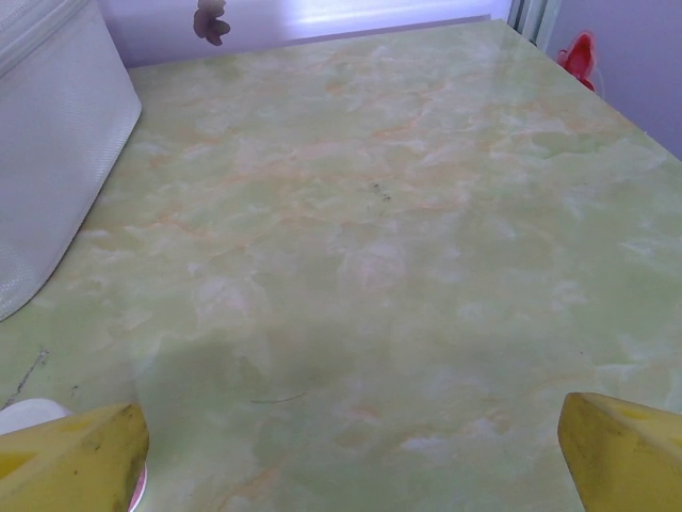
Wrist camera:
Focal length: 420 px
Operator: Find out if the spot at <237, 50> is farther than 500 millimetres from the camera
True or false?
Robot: false
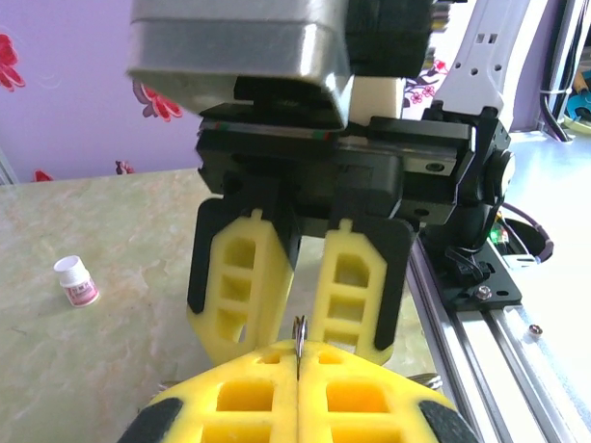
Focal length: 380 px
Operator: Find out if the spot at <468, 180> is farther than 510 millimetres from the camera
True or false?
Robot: false
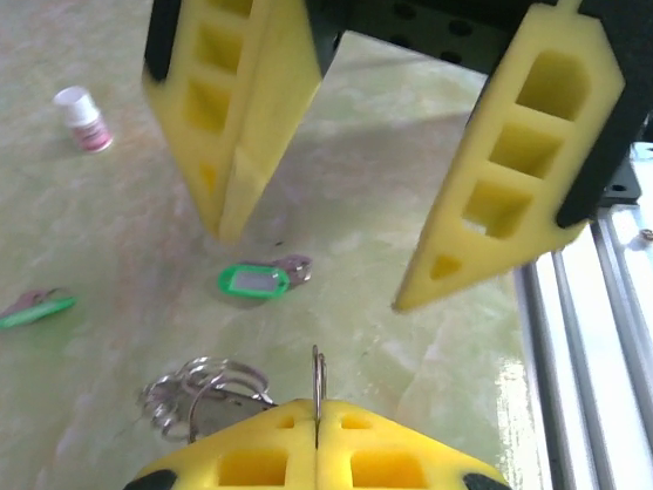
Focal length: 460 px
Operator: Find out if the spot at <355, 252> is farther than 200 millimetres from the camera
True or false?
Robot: true
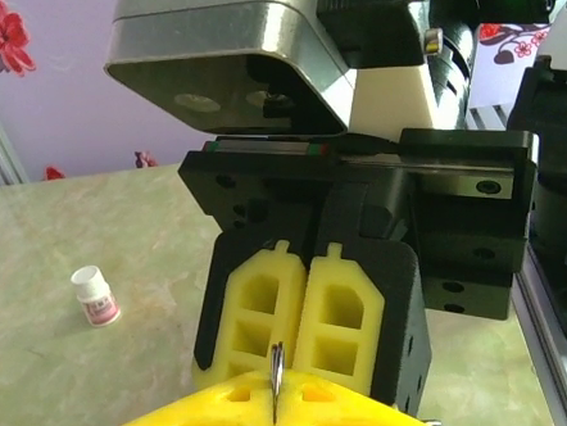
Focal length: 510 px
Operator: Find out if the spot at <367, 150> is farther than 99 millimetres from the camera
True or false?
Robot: true
